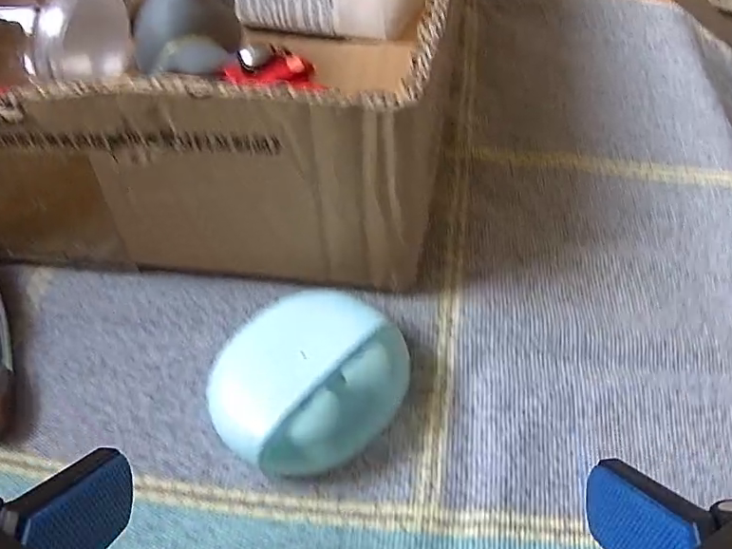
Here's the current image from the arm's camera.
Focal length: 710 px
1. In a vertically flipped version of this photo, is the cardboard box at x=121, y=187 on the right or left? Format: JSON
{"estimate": "left"}
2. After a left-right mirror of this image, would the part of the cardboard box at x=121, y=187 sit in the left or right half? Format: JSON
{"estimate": "right"}
